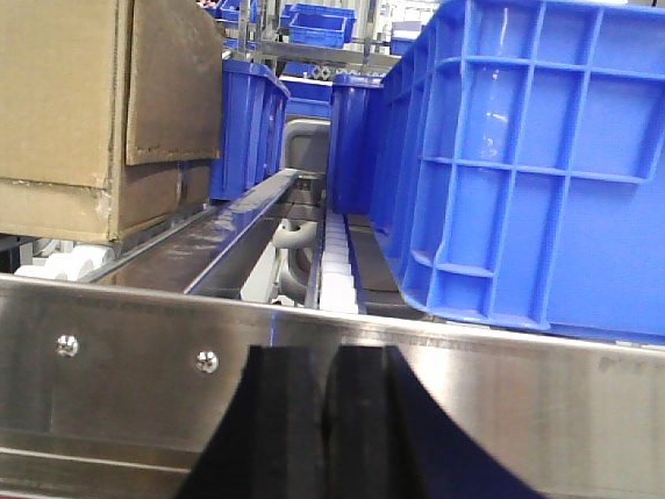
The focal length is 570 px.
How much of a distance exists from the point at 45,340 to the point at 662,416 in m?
0.259

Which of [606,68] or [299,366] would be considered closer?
[299,366]

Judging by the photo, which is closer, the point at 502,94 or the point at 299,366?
the point at 299,366

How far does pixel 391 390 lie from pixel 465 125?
216 mm

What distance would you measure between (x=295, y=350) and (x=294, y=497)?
37mm

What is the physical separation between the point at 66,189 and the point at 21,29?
0.319 ft

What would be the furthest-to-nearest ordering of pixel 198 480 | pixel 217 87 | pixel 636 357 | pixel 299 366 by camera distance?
1. pixel 217 87
2. pixel 636 357
3. pixel 299 366
4. pixel 198 480

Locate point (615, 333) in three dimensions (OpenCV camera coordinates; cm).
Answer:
(15.2, 4.5, 31.7)

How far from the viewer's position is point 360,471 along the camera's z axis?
8.1 cm

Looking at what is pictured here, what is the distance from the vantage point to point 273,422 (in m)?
0.088

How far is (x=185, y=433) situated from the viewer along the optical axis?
241 millimetres

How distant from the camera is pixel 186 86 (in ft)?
1.664

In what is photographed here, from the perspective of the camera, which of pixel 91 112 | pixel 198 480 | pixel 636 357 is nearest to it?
pixel 198 480

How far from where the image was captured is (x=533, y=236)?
299 mm

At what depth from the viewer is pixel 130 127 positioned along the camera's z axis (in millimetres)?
366

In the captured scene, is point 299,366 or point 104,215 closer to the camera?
point 299,366

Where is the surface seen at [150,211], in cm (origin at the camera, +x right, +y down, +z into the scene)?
(-14.0, -3.0, 44.1)

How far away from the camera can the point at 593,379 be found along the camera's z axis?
0.244m

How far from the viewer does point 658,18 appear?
0.264 m

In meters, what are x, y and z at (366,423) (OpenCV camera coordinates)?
(0.005, 0.027, 0.090)

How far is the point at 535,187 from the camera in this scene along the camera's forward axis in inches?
11.49

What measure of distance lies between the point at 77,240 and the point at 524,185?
274 mm

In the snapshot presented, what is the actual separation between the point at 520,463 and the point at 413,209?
15.5 centimetres
